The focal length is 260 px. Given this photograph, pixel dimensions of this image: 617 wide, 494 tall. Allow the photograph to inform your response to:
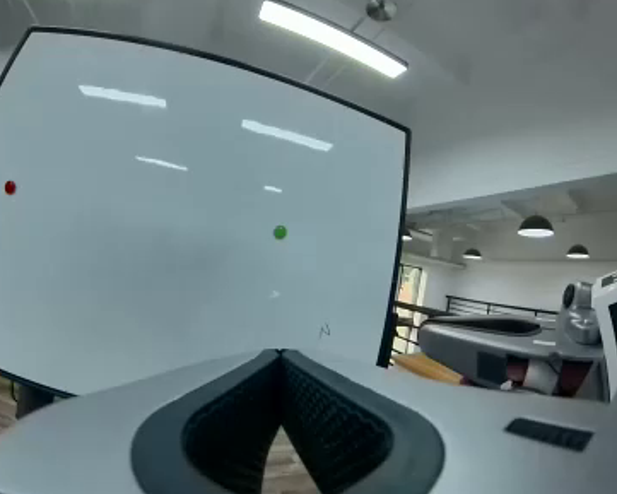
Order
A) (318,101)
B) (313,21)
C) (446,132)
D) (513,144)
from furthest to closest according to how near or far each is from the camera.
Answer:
(446,132) → (513,144) → (313,21) → (318,101)

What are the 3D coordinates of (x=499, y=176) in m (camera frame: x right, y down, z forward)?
(1.996, -0.682, 2.305)

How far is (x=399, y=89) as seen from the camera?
263.3 cm

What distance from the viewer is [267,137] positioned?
1.872 feet

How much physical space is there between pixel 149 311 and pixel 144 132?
0.386 metres

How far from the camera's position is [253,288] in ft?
1.843

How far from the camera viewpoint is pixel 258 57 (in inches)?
91.36

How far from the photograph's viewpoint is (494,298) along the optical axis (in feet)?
13.897

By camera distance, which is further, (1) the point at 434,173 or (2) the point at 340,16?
(1) the point at 434,173

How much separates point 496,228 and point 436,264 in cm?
133.0

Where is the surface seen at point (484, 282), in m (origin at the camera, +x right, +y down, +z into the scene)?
(3.314, 0.723, 4.422)

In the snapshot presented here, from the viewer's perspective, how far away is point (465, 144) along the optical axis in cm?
264.7

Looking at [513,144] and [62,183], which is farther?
[513,144]

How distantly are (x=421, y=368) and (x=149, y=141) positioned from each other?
63.67 inches

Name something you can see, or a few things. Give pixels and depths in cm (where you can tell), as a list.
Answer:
- upright whiteboard (135, 299): 46.3 cm
- red magnet (11, 188)
- green magnet (279, 231): 58.4 cm

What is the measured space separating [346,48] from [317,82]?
3.694ft

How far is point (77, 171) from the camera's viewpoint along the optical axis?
0.405 m

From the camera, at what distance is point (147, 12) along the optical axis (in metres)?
1.666
